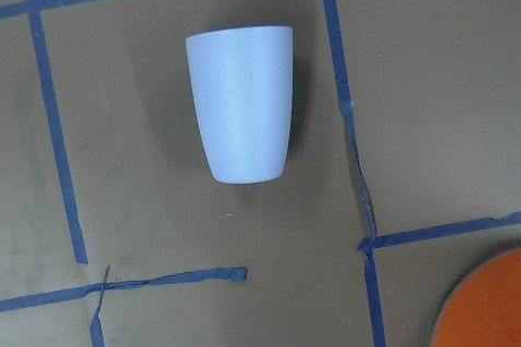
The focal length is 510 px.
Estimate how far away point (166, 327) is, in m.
0.435
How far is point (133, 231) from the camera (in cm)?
42.7
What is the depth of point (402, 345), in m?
0.432
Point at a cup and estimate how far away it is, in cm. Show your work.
Location: (239, 66)
Opposite edges: (239, 28), (239, 183)
Span in pixels = 183 - 28 = 155 px
True span ~ 10.7 cm
Depth = focal length * true span / span in pixels = 510 * 10.7 / 155 = 35.2 cm
